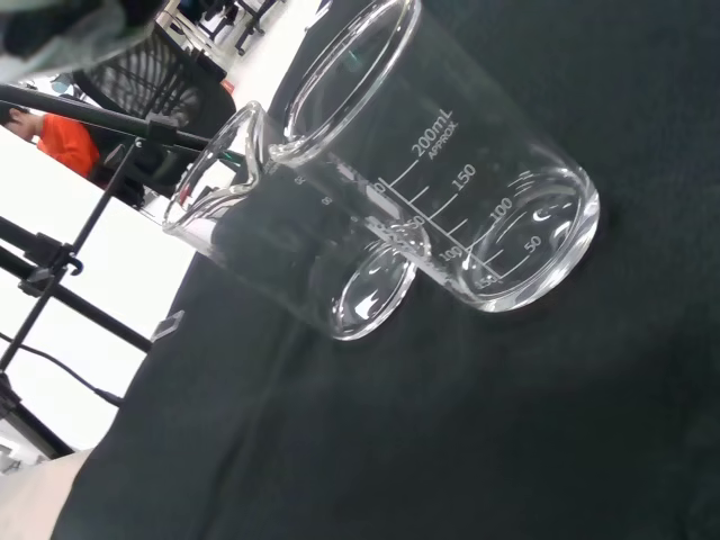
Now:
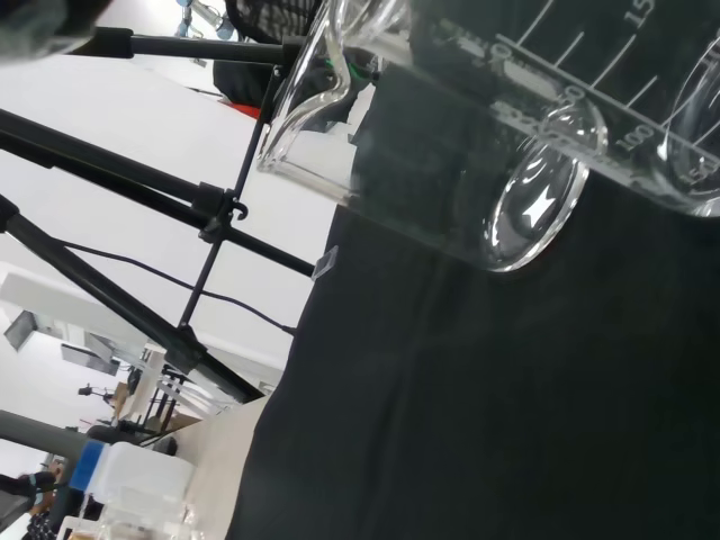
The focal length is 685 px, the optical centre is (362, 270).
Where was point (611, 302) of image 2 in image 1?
[423, 364]
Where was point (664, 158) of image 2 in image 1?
[466, 269]
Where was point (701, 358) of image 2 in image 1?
[477, 401]
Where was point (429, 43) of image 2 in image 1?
[334, 173]
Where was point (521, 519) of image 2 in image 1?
[344, 521]
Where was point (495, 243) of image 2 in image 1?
[341, 317]
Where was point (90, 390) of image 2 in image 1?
out of view
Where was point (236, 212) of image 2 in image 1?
[71, 267]
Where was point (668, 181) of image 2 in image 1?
[466, 285]
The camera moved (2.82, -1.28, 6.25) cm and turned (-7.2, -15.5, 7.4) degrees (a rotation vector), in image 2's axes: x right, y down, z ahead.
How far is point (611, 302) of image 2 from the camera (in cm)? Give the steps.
In image 1: (423, 364)
Lens distortion: small
Corrected for the turn = (423, 364) rotated by (7.2, 15.5, -7.4) degrees = (625, 259)
Shift in y = 259 − 302 = -43 px
Pixels from centre = 259 − 270 = -11 px
Depth = (focal length × move down − pixels from centre × move ahead) / shift = (685 × (-1.28) − (-11) × 6.25) / (-43) = (-876.8 − (-68.75)) / (-43) = -808.05 / (-43) = 18.8 cm
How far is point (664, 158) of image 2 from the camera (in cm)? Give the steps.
In image 1: (466, 269)
Lens distortion: small
Corrected for the turn = (466, 269) rotated by (7.2, 15.5, -7.4) degrees = (664, 151)
Shift in y = 151 − 158 = -7 px, too small to triangulate
Depth ≈ 14.9 cm
